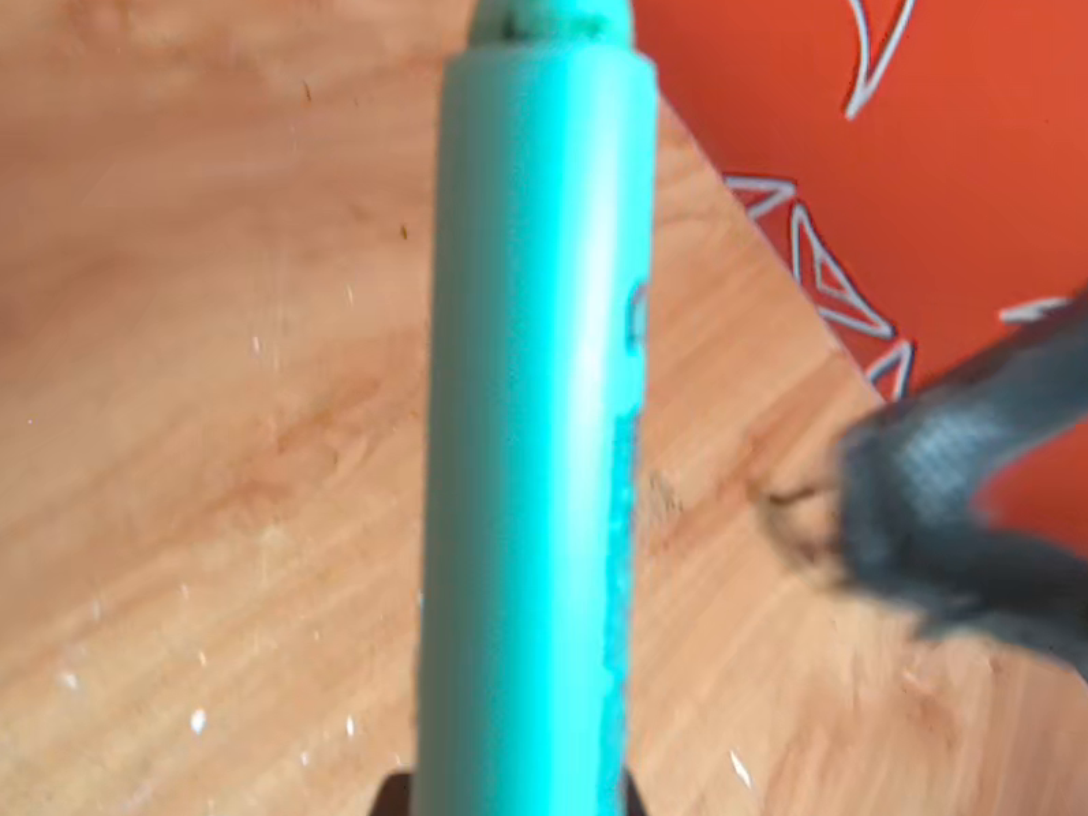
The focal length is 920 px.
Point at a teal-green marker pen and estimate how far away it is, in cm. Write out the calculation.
Pixel: (550, 83)
Edges: (431, 387), (641, 396)
Size in pixels = √((641 - 431)² + (396 - 387)²) = 210 px
True size ≈ 1.4 cm
Depth = focal length × true size / size in pixels = 920 × 1.4 / 210 = 6.1 cm
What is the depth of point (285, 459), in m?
0.314
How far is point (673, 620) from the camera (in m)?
0.383
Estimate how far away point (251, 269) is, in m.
0.348
